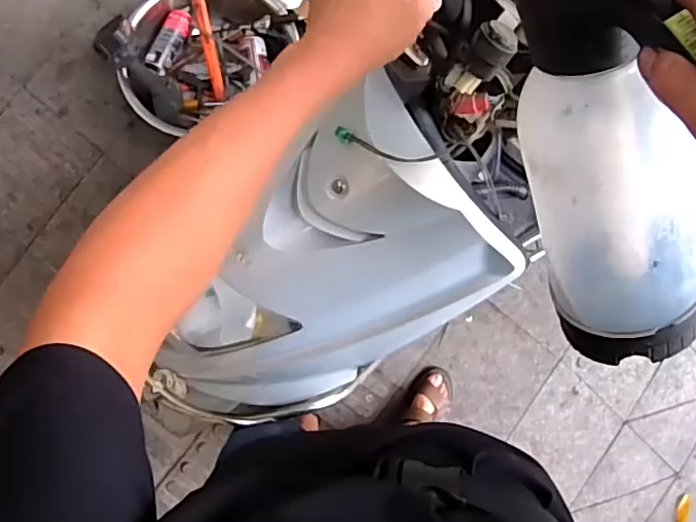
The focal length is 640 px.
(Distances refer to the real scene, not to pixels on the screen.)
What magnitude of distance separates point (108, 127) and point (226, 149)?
1238mm

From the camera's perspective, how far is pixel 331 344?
76.9cm

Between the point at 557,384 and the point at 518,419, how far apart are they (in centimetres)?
15.9

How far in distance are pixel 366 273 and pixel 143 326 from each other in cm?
36.5

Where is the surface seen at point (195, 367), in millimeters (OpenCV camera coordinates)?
(-210, 150, 857)

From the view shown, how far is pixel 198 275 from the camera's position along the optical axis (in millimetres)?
371

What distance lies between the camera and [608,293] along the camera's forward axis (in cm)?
39.6

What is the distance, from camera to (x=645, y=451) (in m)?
1.55

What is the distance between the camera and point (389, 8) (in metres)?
0.41

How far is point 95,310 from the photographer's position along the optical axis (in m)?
0.31

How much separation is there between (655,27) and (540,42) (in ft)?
0.28

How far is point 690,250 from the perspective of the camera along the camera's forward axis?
0.38 meters

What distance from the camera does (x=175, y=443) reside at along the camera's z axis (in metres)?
1.32

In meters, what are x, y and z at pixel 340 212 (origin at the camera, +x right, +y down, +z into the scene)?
(-0.008, -0.049, 0.646)

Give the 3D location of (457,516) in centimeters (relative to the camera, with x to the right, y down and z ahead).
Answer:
(6.7, 14.8, 34.4)

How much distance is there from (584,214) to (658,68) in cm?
12.5

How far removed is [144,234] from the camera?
0.34 meters
